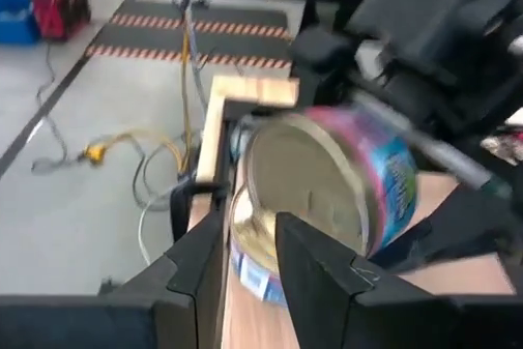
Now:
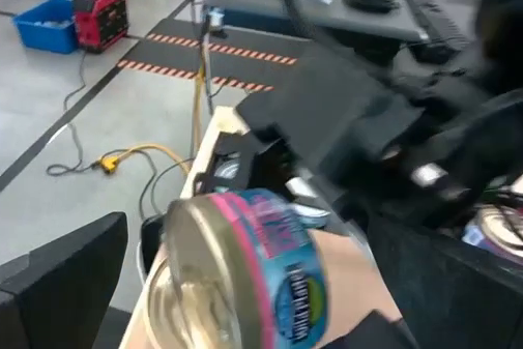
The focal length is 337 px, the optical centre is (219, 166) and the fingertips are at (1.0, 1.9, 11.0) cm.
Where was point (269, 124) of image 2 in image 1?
[335, 48]
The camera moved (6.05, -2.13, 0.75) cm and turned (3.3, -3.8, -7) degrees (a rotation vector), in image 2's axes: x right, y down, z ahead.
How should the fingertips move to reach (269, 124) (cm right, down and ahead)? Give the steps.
In image 1: (335, 48)
Lens distortion: small
Corrected for the turn = (335, 48) rotated by (-3.3, 3.8, 7) degrees = (371, 83)
Parallax in x = 371 - 269 = 102 px
Pixels from centre = 371 - 219 = 152 px
Depth = (focal length * move right - pixels from centre * move ahead) / parallax = (337 * 6.05 - 152 * 0.75) / 102 = (2038.85 - 114) / 102 = 1924.85 / 102 = 18.9 cm
Right of the camera = (x - centre x) * depth / focal length = (269 - 219) * 18.9 / 337 = 2.8 cm
Down from the camera = (y - centre y) * depth / focal length = (124 - 166) * 18.9 / 337 = -2.4 cm
From the fingertips = (right, down, depth) - fingertips = (2.8, -2.4, 18.9) - (1.0, 1.9, 11.0) = (1.8, -4.3, 7.9) cm
Between the fingers? no
